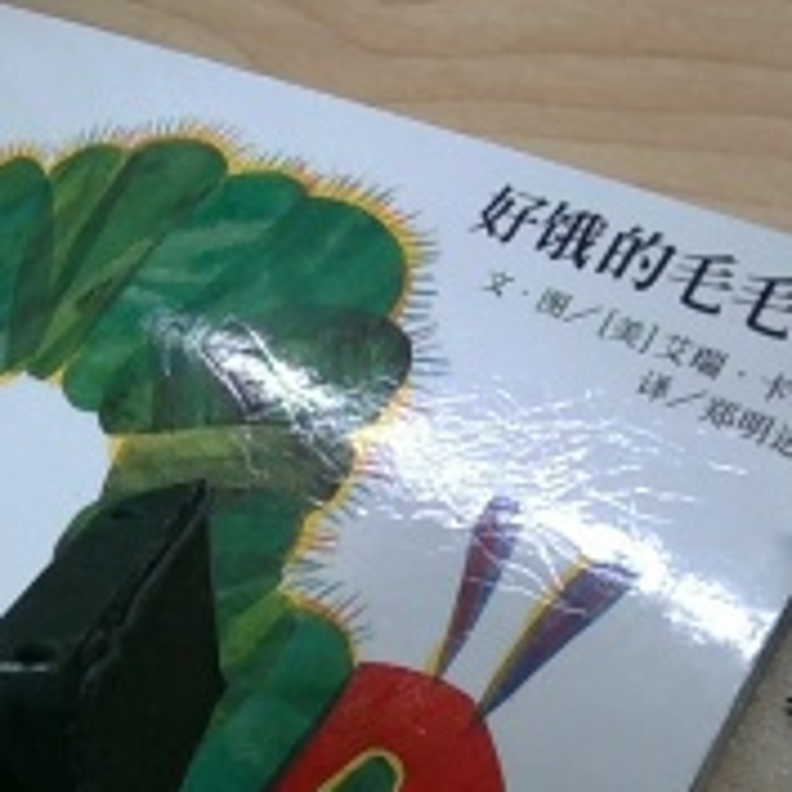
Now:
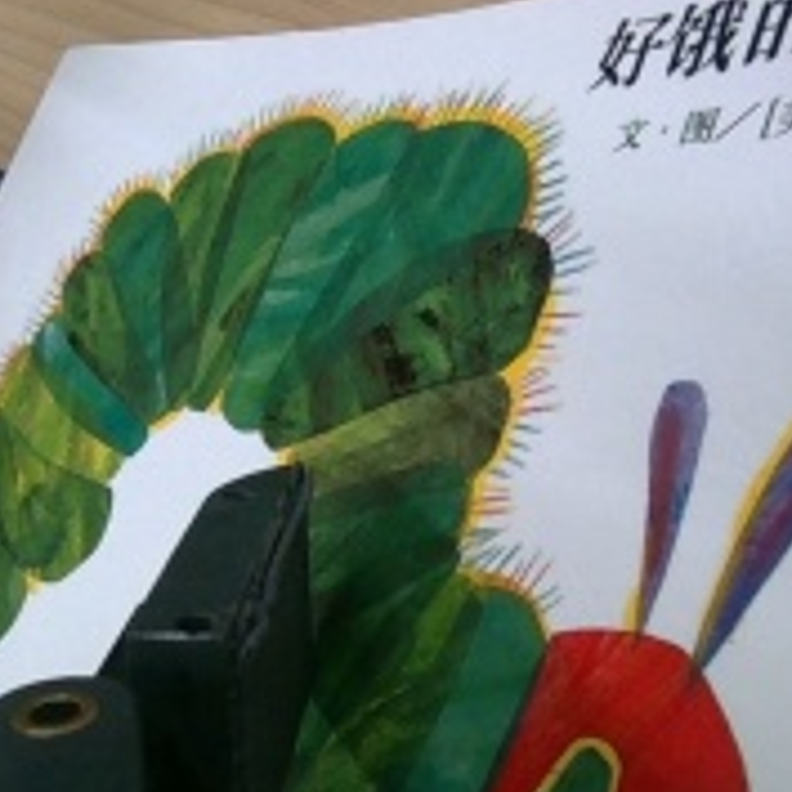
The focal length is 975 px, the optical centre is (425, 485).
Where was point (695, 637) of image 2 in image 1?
moved
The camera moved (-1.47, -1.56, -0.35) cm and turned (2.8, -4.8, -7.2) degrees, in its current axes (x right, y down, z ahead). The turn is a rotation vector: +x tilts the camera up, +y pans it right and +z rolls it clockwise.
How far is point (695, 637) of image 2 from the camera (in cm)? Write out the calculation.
In image 1: it moved, so can't triangulate
Estimated depth: about 8.0 cm
